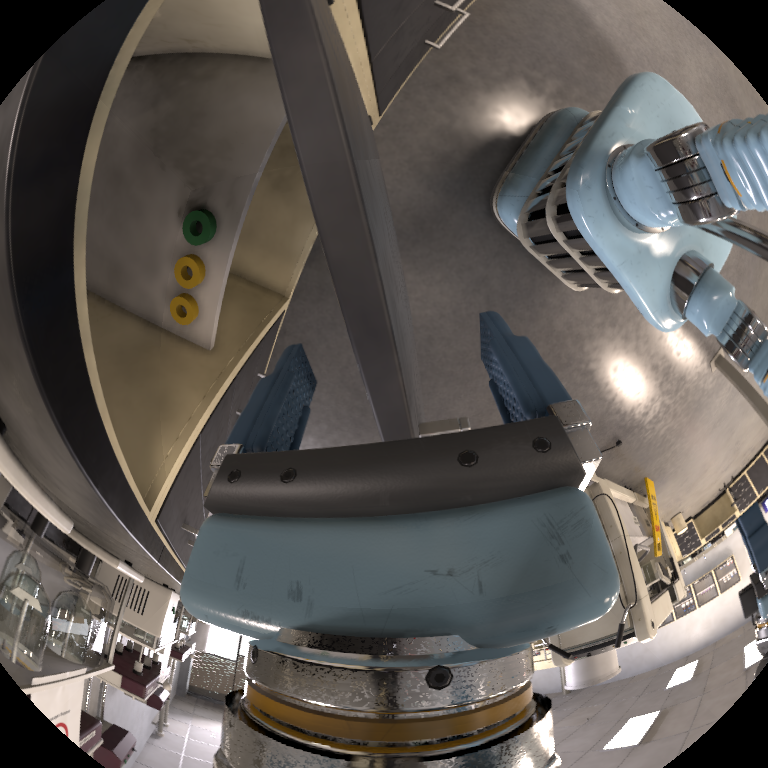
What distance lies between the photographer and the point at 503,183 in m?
0.615

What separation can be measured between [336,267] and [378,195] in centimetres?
12.1

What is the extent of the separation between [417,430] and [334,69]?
0.191 meters

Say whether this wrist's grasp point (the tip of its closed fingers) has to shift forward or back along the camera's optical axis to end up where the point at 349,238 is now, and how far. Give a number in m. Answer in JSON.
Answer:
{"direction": "back", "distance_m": 0.066}

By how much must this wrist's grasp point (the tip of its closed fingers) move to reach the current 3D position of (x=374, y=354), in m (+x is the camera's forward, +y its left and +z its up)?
(-0.038, 0.008, -0.007)

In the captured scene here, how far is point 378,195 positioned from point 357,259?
0.396 ft

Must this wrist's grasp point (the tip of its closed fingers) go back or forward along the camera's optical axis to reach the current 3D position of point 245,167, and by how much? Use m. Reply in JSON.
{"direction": "forward", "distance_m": 0.151}

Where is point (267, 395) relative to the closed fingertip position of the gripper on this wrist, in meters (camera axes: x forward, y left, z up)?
(-0.038, 0.054, -0.024)

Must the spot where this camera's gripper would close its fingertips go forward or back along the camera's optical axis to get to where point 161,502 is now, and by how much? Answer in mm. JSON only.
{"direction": "forward", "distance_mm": 143}

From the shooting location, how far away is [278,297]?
77.8cm

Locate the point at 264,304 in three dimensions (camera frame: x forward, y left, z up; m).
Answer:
(0.717, 0.328, 0.218)

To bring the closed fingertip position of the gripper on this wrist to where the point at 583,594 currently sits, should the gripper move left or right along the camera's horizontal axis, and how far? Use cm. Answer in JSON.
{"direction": "right", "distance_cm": 2.8}

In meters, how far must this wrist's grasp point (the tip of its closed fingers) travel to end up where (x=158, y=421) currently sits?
0.415

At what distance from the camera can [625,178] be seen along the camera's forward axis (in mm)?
228

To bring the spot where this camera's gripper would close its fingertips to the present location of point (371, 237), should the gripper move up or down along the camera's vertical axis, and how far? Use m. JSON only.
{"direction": "up", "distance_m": 0.030}

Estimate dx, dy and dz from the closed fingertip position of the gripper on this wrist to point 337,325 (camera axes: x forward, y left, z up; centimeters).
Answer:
(85.3, 17.2, 19.2)

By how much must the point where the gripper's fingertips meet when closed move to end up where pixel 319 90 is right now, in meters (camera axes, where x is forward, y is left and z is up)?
(-0.099, 0.025, 0.072)

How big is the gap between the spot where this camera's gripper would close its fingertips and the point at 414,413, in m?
0.043

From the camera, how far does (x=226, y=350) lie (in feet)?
1.742

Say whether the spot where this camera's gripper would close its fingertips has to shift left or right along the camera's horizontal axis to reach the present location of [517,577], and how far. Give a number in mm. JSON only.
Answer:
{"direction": "right", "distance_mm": 18}
